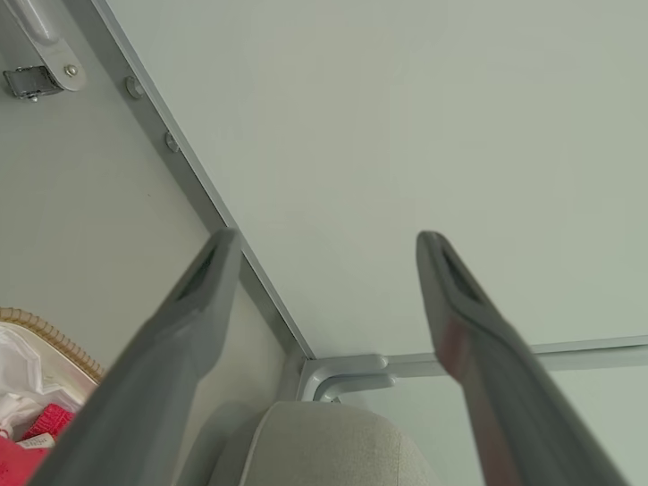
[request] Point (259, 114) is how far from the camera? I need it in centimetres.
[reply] 61.3 cm
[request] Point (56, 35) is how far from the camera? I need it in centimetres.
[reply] 46.9 cm
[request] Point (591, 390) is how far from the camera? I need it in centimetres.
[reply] 86.9 cm
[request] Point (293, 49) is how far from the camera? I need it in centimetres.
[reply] 54.5 cm
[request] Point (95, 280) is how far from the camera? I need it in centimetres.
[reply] 57.1 cm
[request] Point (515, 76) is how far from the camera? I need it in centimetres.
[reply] 51.7 cm
